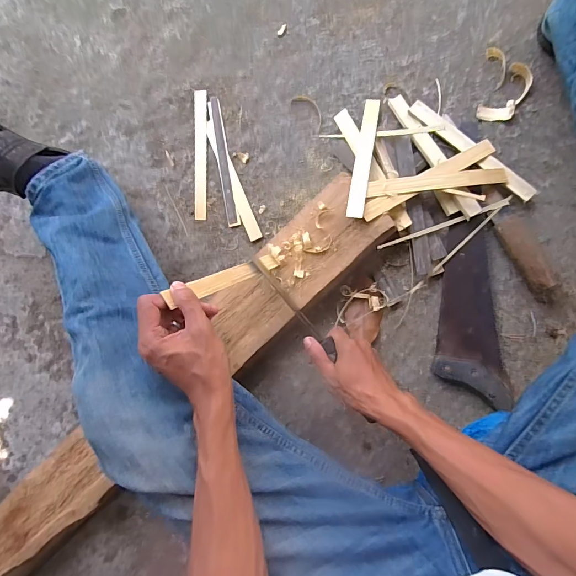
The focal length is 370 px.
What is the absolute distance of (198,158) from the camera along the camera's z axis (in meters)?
0.648

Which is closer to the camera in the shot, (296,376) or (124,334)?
(124,334)

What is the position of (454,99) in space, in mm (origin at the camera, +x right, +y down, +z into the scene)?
(264, -298, 582)

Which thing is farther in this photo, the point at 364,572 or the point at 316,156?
the point at 316,156

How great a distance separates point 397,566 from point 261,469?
0.512 ft

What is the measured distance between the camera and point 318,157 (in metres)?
0.615

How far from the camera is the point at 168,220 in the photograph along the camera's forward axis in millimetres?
661

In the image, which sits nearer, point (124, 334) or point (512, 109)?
point (124, 334)

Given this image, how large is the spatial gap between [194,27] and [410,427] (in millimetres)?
729

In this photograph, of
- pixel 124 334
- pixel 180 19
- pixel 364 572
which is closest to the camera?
pixel 364 572

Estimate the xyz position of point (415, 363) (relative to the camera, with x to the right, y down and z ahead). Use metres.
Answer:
(0.201, 0.119, 0.582)

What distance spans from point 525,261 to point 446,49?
35.6 cm

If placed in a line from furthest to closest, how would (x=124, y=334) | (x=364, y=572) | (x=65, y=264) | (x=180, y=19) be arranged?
1. (x=180, y=19)
2. (x=65, y=264)
3. (x=124, y=334)
4. (x=364, y=572)

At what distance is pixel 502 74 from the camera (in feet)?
1.850

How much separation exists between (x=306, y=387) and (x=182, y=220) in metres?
0.362

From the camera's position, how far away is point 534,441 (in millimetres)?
372

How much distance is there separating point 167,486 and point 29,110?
0.728 meters

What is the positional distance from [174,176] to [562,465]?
67.0 centimetres

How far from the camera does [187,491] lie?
36.2 centimetres

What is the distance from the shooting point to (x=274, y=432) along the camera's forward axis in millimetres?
421

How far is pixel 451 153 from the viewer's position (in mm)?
571

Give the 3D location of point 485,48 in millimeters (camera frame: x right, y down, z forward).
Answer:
(304, -368, 566)

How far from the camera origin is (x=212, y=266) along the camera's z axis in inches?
25.57
